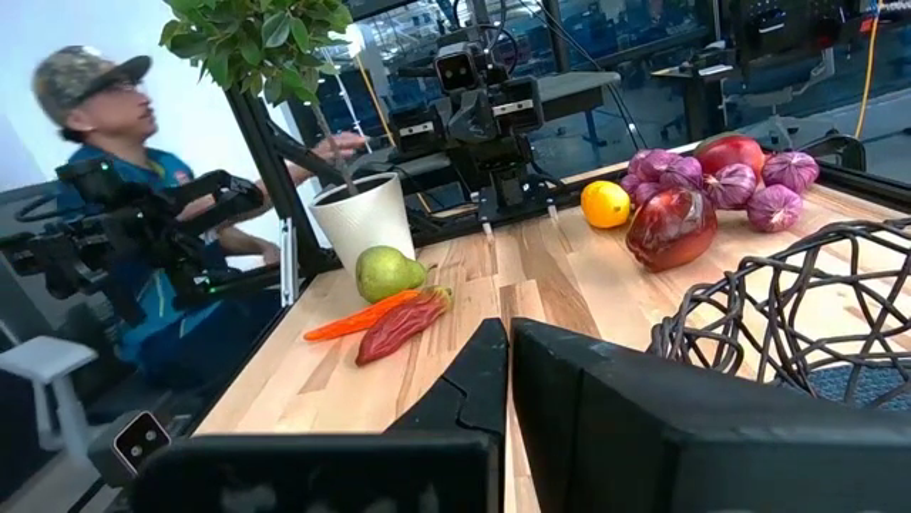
I need the approach-axis distance from the fingertips to the dark red apple at <672, 232>.
a) 67 cm b) 264 cm c) 133 cm d) 34 cm
d) 34 cm
Looking at this frame, should the TCP go left to align with the dark red apple at <672, 232>?
a) Yes b) No
b) No
